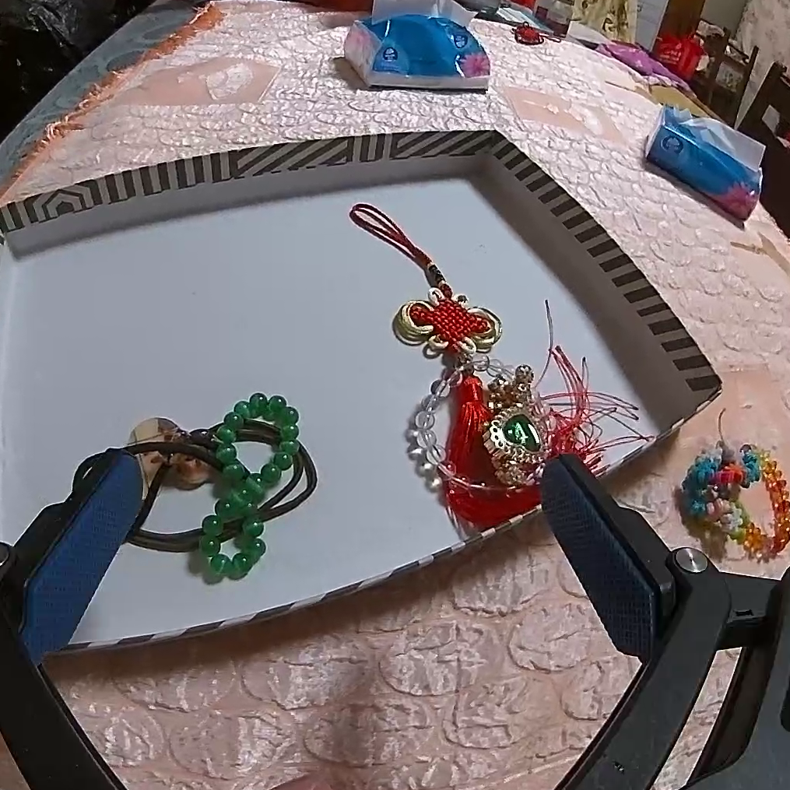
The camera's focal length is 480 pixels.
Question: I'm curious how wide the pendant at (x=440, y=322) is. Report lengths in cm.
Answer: 4.5

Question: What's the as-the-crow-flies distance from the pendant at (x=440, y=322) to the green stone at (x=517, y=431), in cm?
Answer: 6.8

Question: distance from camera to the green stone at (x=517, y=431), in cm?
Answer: 17.7

